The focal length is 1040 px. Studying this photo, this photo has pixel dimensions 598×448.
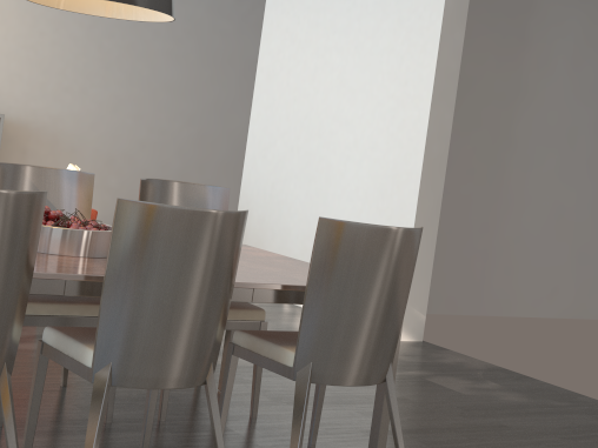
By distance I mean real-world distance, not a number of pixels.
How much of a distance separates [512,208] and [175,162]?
476 cm

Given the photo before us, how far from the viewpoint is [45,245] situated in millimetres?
3593

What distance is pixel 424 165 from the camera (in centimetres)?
709

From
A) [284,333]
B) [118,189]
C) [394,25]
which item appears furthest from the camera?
[118,189]

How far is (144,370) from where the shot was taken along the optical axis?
10.6 feet

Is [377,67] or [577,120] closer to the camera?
[377,67]

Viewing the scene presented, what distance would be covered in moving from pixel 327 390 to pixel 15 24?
7262 mm

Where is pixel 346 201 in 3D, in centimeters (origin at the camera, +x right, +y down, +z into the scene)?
(35, -17, 773)

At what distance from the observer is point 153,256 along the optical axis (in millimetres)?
3157

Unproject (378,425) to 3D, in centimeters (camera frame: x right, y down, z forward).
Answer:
(30, 76, 402)

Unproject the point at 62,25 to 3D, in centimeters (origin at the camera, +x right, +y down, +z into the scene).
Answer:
(-263, -221, 1143)

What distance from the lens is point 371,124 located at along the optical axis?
7.56 meters

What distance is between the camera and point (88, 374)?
3.26m

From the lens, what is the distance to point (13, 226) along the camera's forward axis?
2873 mm

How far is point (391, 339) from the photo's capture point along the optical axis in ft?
12.5

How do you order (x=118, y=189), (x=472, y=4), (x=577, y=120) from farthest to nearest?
(x=118, y=189), (x=577, y=120), (x=472, y=4)

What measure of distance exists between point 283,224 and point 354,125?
1.13 m

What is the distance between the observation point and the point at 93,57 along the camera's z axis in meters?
11.7

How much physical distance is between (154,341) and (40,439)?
3.06 feet

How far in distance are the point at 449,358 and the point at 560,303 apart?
3181 millimetres

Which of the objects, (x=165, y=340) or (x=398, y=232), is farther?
(x=398, y=232)

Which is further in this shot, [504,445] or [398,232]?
[504,445]

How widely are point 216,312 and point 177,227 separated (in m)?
0.35
